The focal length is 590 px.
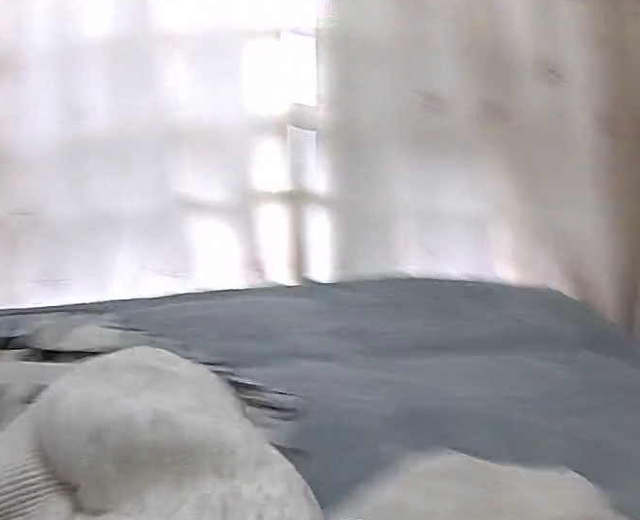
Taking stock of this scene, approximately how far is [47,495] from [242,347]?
79.6cm

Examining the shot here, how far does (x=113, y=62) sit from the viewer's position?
111.5cm

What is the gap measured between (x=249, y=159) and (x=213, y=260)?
0.751 feet

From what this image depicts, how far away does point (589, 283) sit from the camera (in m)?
1.245

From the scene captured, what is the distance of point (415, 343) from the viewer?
921 mm

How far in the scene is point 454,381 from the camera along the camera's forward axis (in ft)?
2.563

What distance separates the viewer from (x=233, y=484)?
0.295 ft

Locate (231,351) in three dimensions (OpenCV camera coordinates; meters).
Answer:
(-0.133, 0.137, 0.878)

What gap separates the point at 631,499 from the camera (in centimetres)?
51.0

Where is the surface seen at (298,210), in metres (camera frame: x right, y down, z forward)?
(-0.044, -0.107, 1.271)

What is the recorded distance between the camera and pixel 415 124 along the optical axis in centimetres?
123.3

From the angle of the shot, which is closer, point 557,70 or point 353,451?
point 353,451

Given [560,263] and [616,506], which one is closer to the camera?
[616,506]

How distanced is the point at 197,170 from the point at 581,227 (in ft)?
2.732

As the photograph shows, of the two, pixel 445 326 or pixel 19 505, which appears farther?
pixel 445 326

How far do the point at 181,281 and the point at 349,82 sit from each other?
55.3 centimetres

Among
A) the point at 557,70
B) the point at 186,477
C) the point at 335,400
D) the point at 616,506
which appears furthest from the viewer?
the point at 557,70

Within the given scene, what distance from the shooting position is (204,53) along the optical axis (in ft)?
3.769

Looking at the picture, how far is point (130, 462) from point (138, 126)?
115.8 centimetres

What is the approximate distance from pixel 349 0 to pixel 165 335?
774mm

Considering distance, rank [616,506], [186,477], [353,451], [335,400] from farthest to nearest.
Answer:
[335,400], [353,451], [616,506], [186,477]

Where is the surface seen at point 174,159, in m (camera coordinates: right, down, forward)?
(-0.295, -0.215, 1.189)

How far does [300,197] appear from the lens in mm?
1262
